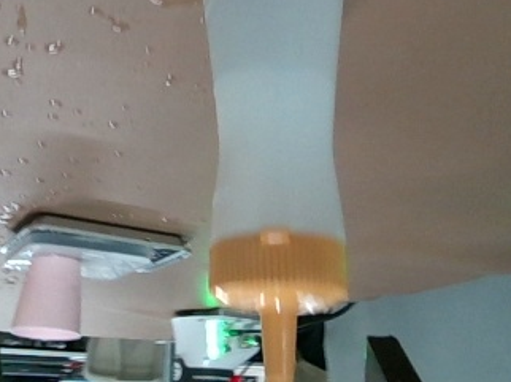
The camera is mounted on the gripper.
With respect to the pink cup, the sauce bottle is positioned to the right in the frame.
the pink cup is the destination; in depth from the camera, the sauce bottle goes farther
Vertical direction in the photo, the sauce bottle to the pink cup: down.
